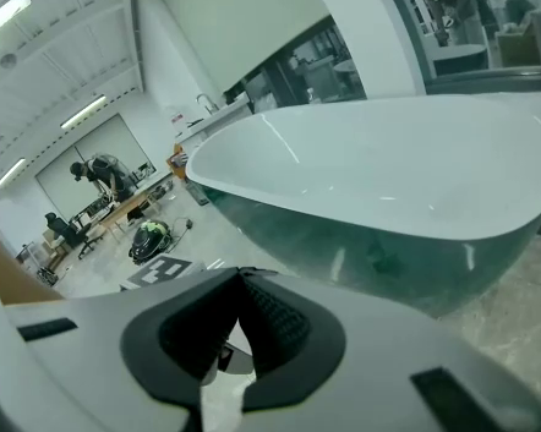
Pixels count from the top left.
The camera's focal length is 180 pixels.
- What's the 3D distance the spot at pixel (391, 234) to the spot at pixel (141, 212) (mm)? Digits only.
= 3680
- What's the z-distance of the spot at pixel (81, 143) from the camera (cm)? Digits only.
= 320
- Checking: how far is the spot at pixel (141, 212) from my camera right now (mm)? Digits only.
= 2926
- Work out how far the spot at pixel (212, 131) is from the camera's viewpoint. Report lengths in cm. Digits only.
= 108
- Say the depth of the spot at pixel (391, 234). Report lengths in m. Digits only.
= 0.25
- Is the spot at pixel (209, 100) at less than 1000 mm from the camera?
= No
